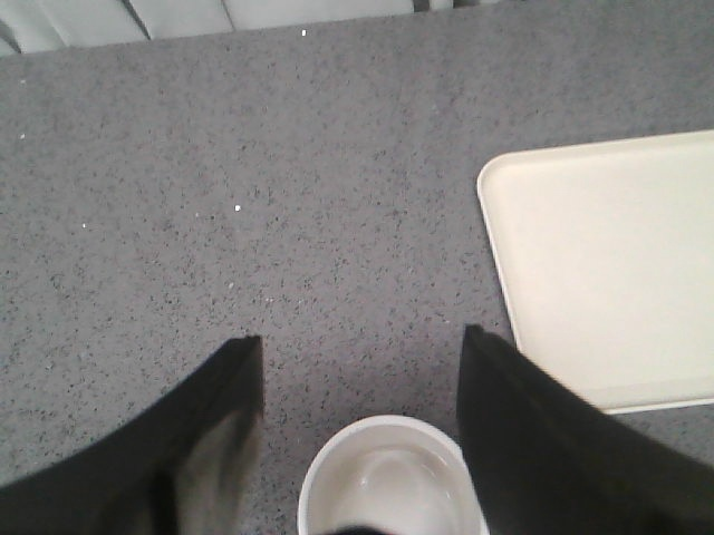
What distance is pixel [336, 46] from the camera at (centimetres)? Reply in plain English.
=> The z-distance from the camera to pixel [336, 46] is 55.7 centimetres.
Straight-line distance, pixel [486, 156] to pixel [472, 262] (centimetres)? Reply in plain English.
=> The distance separating pixel [486, 156] and pixel [472, 262] is roughly 10.5 centimetres.
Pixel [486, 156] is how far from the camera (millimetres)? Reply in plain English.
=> The distance from the camera to pixel [486, 156] is 479 millimetres.
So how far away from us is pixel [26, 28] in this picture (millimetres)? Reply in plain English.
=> The camera sees pixel [26, 28] at a depth of 557 millimetres.
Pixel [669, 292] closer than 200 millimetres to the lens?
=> No.
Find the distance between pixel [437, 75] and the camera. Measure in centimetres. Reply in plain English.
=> Pixel [437, 75] lies at roughly 53.0 centimetres from the camera.
